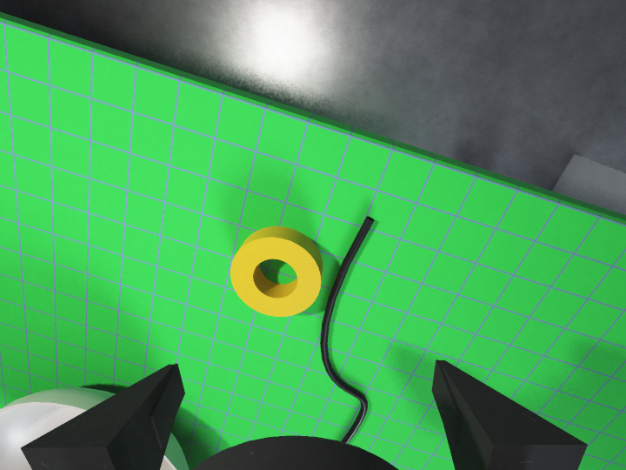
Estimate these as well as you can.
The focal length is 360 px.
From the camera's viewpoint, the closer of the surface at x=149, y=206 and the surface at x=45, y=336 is the surface at x=149, y=206.
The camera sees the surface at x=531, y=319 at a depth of 268 millimetres.
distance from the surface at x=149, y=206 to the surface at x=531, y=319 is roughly 294 millimetres
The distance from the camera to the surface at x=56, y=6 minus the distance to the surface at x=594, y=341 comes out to 602 millimetres.
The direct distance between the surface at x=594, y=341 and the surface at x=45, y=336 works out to 458 millimetres.
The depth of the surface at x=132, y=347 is 324 millimetres.
